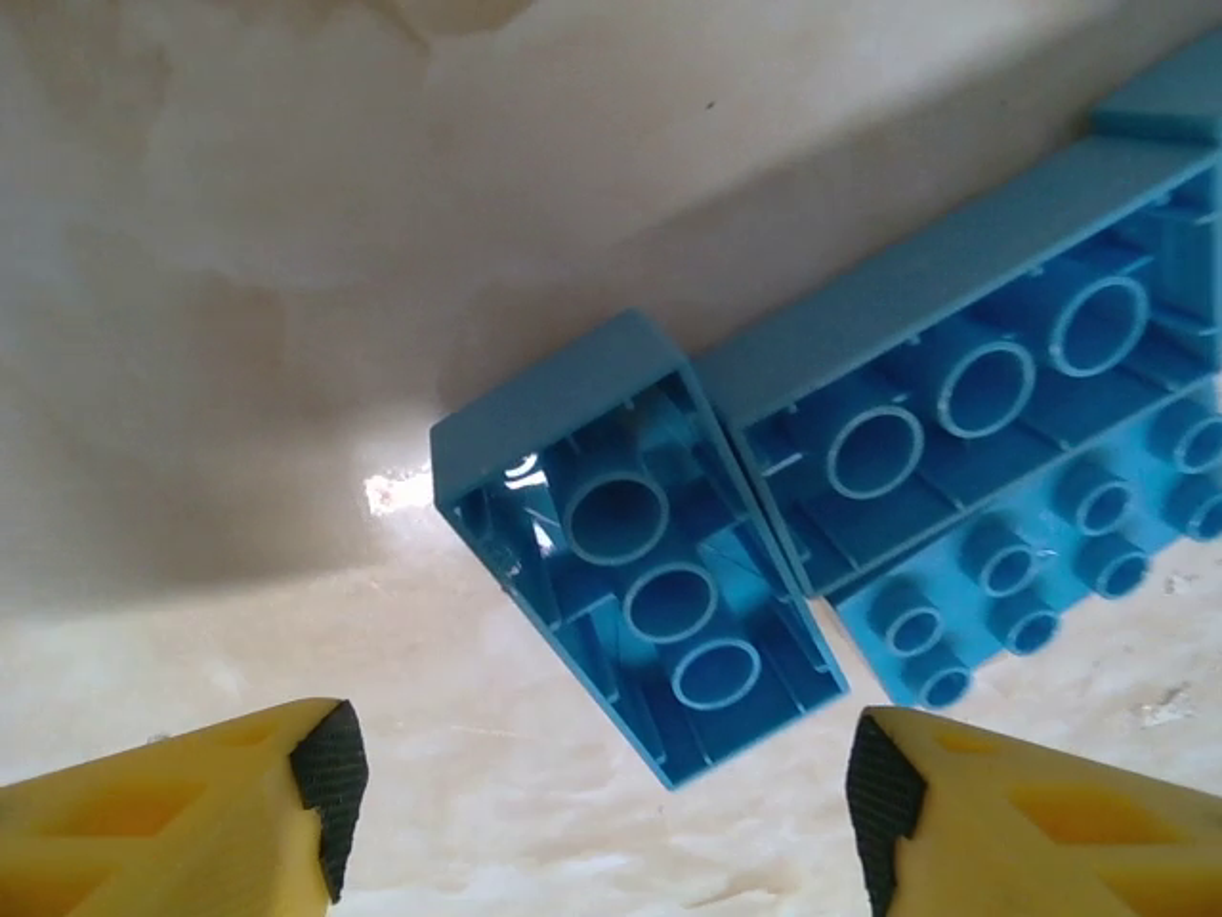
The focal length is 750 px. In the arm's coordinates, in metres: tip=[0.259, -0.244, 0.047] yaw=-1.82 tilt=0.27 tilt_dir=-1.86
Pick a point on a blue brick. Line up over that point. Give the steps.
Blue brick: pixel (587, 478)
Spot straight below the gripper: (589, 694)
Gap right in the picture ≈ 0.000 m
Gap up in the picture ≈ 0.032 m
Picture right, in the arm's axes = (cos(yaw), sin(yaw)) = (cos(-1.82), sin(-1.82)) = (-0.247, -0.969)
Picture up, in the arm's axes = (-sin(yaw), cos(yaw)) = (0.969, -0.247)
Move = gap right · picture right + gap up · picture up = 0.000 · (-0.247, -0.969) + 0.032 · (0.969, -0.247) = (0.031, -0.008) m
Goal = tip + move = (0.259, -0.244) + (0.031, -0.008) = (0.290, -0.252) m
Length of the move = √(0.031² + (-0.008)²) = 0.032 m
Lined up to begin with (within 0.02 m)? 0.032 ≥ 0.02, so no
